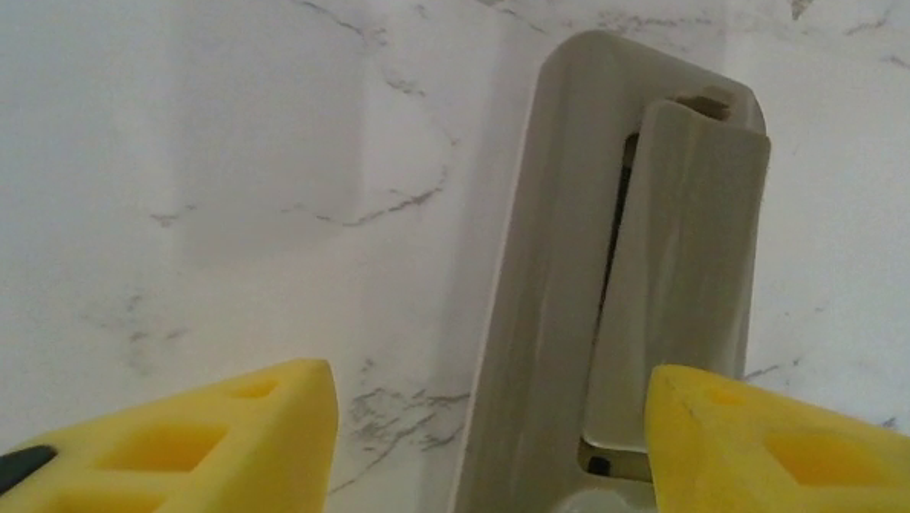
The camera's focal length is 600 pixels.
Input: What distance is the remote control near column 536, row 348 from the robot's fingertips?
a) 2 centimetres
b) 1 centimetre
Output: b
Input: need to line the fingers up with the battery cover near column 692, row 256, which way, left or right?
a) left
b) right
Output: b
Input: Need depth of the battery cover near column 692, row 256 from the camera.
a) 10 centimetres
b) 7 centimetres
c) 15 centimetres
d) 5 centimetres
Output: a
